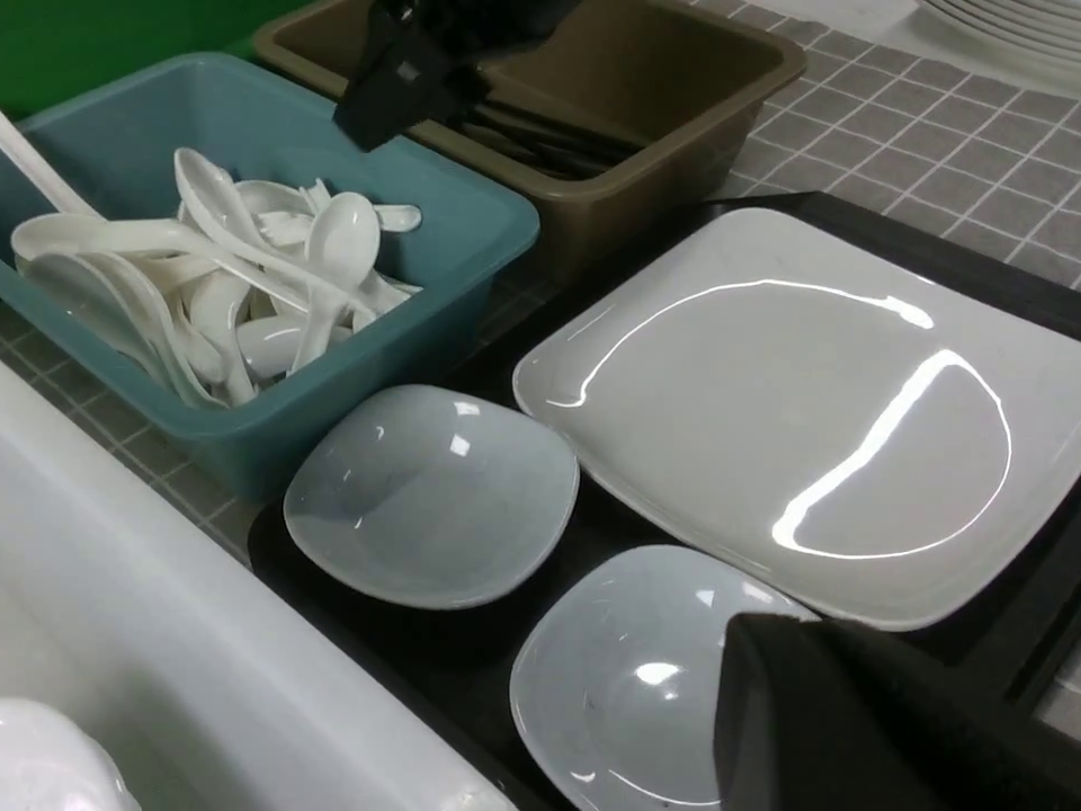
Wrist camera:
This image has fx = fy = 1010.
range the white plate @ (839, 420) to the black tray @ (438, 654):
24.1 centimetres.
the white plate @ (839, 420) span across:
24.2 centimetres.
